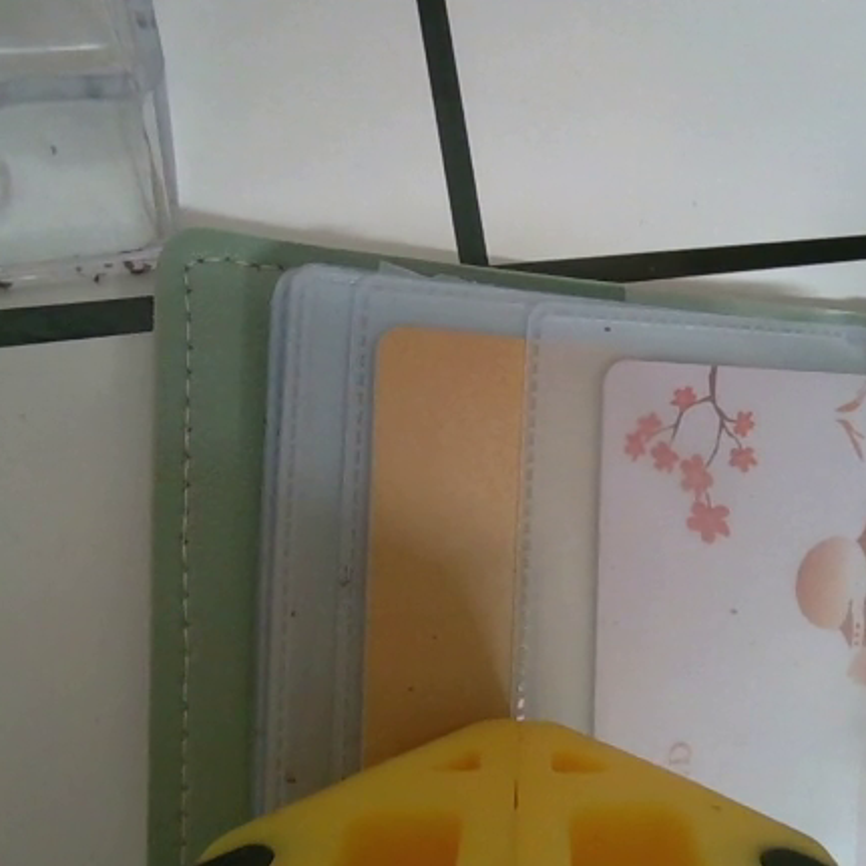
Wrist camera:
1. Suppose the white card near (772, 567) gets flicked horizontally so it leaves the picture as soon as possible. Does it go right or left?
Right
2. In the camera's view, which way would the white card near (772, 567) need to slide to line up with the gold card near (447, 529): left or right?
Left
